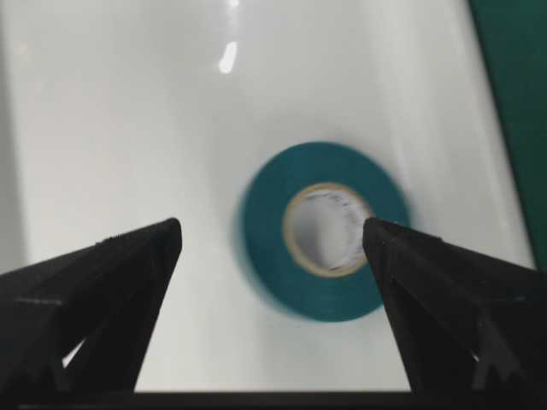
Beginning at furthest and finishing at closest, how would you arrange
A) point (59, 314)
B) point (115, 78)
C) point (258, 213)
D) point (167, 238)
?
point (115, 78) > point (258, 213) > point (167, 238) > point (59, 314)

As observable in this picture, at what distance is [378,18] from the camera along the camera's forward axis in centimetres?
25.1

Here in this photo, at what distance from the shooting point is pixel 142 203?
21.6 cm

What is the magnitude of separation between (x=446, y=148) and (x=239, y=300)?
0.362 ft

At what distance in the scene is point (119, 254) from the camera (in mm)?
116

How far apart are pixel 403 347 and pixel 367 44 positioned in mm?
164

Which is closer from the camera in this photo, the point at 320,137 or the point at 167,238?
the point at 167,238

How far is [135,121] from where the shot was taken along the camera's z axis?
223 mm

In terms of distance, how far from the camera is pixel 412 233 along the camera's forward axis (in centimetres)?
13.2

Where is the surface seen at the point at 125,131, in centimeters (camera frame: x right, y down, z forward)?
(-5.8, -3.3, 22.1)

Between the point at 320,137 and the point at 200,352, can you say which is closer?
the point at 200,352

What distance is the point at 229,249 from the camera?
0.218 m

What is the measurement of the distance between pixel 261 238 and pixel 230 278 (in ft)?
0.080

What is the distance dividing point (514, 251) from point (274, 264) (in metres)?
0.110

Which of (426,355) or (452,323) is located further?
(426,355)

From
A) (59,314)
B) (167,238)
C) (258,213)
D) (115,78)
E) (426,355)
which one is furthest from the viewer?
(115,78)

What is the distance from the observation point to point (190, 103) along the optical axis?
229 millimetres

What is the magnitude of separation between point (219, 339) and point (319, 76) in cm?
12.0

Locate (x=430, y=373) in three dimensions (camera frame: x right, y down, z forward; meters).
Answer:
(0.034, 0.034, 0.117)

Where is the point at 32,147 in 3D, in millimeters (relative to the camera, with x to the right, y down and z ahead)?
(-91, -25, 212)

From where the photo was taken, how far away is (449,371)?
4.60 inches

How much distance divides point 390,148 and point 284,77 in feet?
0.182

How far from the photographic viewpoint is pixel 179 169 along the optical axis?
22.2 cm
